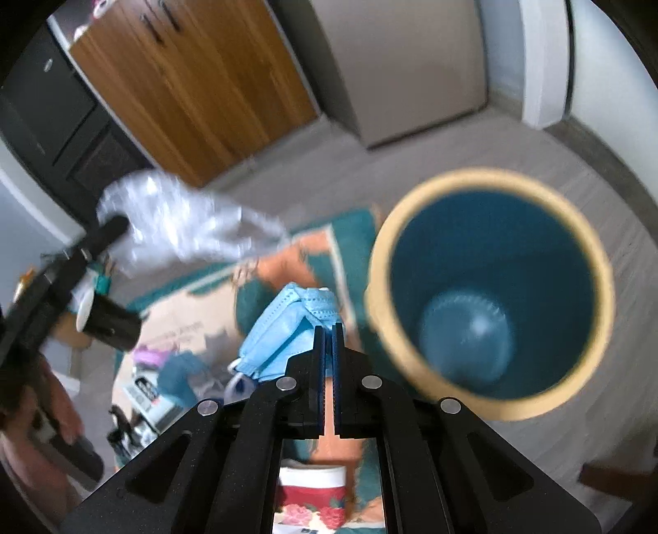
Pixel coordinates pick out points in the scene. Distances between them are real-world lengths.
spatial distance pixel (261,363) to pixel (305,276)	5.6 inches
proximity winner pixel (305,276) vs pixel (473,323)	pixel (305,276)
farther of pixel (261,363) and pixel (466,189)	pixel (466,189)
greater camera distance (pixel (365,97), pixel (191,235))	pixel (365,97)
